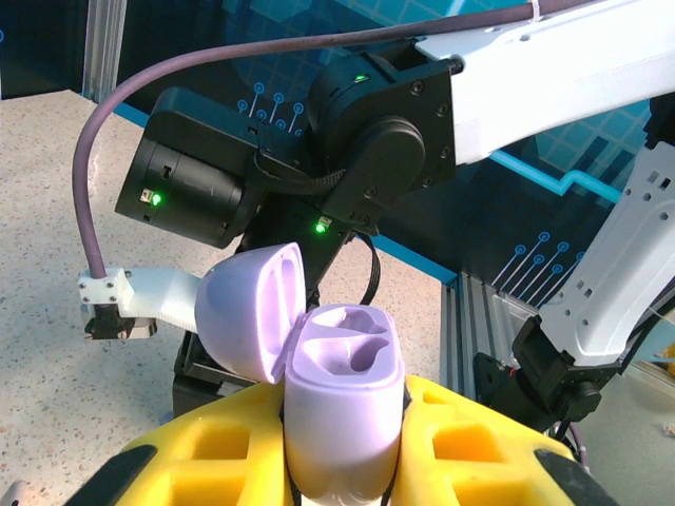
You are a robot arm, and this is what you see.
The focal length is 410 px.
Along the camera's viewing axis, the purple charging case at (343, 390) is 67 millimeters out.
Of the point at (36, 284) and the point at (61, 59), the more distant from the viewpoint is the point at (61, 59).
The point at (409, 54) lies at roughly 211 millimeters from the camera.
